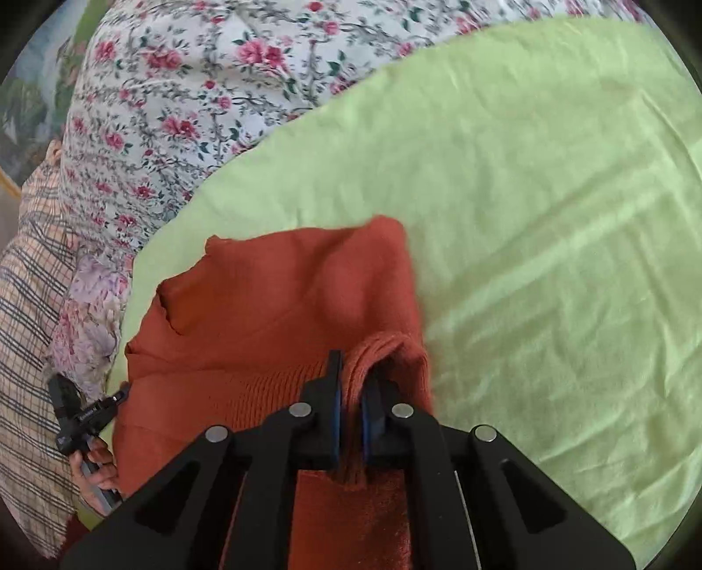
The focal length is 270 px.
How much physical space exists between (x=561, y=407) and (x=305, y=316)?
142 mm

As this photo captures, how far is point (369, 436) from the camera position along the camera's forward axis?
72 mm

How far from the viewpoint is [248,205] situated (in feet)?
0.819

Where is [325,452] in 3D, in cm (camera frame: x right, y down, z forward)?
(-0.6, 4.5, 6.5)

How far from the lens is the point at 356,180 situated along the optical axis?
0.594ft

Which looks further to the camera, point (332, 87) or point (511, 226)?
point (332, 87)

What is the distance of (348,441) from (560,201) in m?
0.138

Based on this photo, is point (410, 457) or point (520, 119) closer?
point (410, 457)

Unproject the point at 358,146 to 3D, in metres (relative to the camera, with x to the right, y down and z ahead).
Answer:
(0.009, -0.112, 0.190)

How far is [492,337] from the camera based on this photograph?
0.330ft

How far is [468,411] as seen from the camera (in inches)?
3.76

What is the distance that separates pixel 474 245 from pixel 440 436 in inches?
3.50

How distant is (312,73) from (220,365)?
280 millimetres

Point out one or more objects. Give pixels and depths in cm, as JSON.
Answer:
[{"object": "sweater", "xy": [285, 307], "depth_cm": 17.5}]

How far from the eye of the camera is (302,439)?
0.070 meters

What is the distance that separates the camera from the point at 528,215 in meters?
0.103

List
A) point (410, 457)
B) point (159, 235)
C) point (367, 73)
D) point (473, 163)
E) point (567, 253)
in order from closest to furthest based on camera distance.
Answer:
point (410, 457) → point (567, 253) → point (473, 163) → point (367, 73) → point (159, 235)

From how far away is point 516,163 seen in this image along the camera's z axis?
11.1 cm
